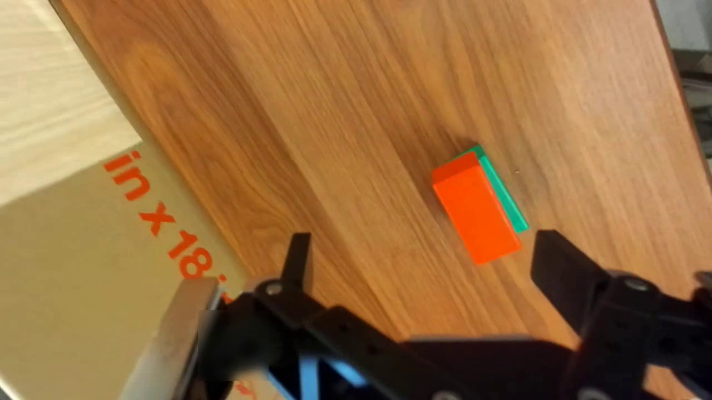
Q1. Edge to edge, how wide is the orange block?
A1. 32 millimeters

Q2. How much length does the orange block have?
A2. 72 millimeters

